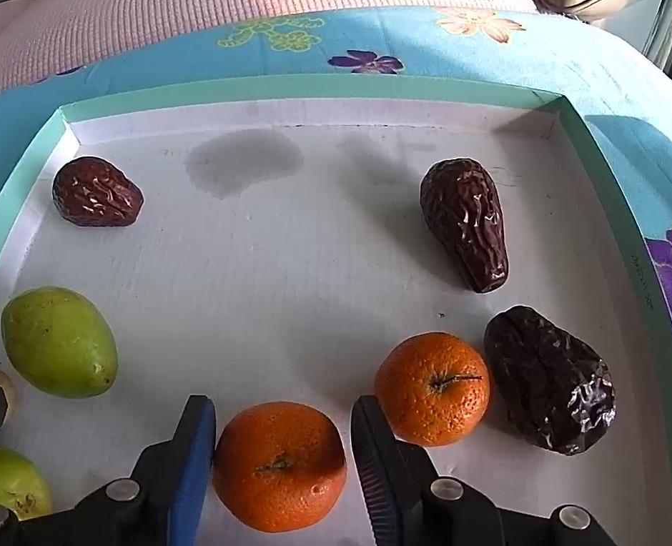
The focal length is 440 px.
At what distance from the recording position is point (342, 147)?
0.219 metres

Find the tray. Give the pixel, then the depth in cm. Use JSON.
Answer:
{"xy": [632, 261], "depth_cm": 16.0}

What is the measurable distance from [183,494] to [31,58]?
46.8 centimetres

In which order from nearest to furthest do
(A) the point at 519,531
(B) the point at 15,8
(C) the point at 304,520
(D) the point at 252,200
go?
(A) the point at 519,531 < (C) the point at 304,520 < (D) the point at 252,200 < (B) the point at 15,8

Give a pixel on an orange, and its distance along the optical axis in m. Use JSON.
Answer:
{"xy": [279, 466], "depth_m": 0.106}

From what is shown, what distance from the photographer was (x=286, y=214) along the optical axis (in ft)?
0.636

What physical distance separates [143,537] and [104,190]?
155mm

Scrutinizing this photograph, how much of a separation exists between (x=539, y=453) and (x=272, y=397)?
0.327 ft

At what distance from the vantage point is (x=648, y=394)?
139 mm

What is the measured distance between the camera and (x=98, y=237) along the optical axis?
0.188 meters

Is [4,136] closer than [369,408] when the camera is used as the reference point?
No

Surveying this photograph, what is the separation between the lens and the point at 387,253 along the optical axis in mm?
182

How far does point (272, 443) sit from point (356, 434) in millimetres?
22

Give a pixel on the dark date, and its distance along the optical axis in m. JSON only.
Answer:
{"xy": [549, 379], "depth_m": 0.123}

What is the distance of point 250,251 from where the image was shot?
0.597 feet

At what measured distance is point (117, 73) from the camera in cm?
27.6

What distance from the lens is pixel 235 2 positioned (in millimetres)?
358

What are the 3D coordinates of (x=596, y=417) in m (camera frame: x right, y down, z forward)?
(0.083, 0.043, 0.114)

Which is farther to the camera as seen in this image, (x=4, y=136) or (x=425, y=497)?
(x=4, y=136)

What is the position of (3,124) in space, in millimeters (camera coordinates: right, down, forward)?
(-253, -121, 254)
